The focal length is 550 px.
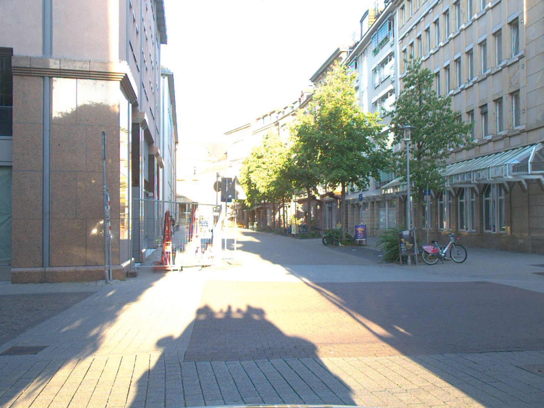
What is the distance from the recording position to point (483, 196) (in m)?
27.7

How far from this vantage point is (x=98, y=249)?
1416 centimetres

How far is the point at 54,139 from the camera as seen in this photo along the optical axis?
1393cm

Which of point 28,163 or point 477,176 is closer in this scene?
point 28,163

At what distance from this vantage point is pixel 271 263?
67.9ft

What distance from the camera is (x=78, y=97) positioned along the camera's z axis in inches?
555

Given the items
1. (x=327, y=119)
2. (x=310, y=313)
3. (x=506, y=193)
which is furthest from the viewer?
(x=327, y=119)

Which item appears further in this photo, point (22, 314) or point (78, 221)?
point (78, 221)

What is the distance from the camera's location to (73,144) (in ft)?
46.1

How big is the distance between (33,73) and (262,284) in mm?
7690

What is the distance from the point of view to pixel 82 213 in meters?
14.1

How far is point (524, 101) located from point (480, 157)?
4061 millimetres

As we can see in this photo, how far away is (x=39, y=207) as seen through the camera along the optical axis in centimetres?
1379

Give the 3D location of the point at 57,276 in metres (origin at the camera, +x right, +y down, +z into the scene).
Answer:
(-5.42, 1.74, 13.79)

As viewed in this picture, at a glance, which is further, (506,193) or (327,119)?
(327,119)

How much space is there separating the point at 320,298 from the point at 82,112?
7.81m

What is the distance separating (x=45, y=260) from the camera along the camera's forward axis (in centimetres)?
1383

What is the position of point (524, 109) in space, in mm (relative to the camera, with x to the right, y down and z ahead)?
(10738, -3827, 23547)

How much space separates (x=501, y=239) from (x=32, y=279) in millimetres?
19855

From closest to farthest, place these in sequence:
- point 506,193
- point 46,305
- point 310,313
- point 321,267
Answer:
point 310,313, point 46,305, point 321,267, point 506,193

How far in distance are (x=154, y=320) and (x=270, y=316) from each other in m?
1.89

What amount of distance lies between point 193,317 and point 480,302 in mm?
5371

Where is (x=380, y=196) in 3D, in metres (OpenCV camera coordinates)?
(8.88, -0.62, 45.34)
